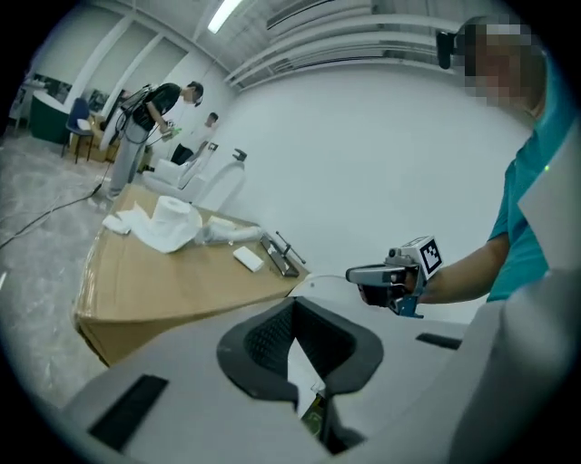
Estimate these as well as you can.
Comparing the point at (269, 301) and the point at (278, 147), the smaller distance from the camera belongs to the point at (269, 301).
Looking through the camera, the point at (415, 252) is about 192 millimetres away.
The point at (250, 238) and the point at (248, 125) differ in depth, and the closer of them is the point at (250, 238).
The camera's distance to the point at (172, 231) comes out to 309 millimetres.
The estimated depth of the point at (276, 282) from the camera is 500 millimetres.
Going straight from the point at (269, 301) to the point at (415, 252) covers 407 millimetres.
